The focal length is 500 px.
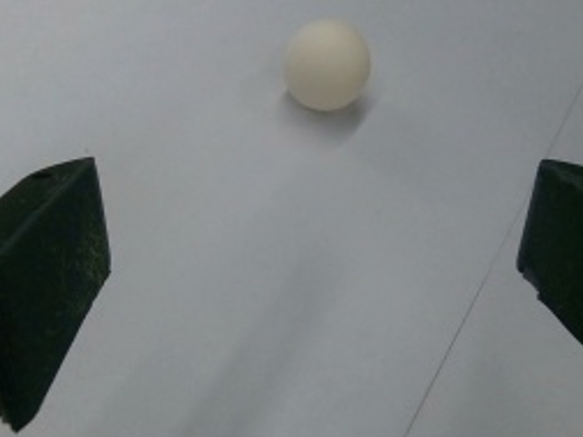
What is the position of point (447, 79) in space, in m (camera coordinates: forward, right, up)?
(0.267, 0.082, 0.073)

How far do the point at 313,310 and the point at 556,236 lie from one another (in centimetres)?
10.9

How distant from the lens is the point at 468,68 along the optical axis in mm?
273

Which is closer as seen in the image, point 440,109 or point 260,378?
point 260,378

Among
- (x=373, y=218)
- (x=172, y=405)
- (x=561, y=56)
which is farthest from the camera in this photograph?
(x=561, y=56)

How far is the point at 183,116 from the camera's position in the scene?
0.764 ft

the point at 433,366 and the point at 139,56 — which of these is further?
the point at 139,56

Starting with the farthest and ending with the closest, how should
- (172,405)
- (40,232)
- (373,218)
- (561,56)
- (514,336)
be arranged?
1. (561,56)
2. (373,218)
3. (514,336)
4. (172,405)
5. (40,232)

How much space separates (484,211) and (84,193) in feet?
0.589

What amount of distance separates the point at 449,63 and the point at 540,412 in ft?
0.594

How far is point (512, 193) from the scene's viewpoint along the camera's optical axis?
229 millimetres

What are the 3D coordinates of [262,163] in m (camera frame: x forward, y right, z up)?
(0.223, -0.013, 0.024)

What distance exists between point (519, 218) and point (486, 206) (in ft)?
0.048

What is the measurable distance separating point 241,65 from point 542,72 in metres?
0.164

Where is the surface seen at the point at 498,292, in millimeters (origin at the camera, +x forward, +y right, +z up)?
(200, 82, -30)

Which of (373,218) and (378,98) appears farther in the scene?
(378,98)

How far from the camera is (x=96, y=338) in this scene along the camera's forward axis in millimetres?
173

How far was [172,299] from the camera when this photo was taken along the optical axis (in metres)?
0.184

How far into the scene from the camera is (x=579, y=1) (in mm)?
319

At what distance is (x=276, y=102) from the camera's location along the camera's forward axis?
0.800 ft

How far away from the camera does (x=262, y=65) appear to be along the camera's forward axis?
0.257 m

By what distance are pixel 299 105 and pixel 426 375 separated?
13.7cm

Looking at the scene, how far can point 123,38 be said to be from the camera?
25.8 cm
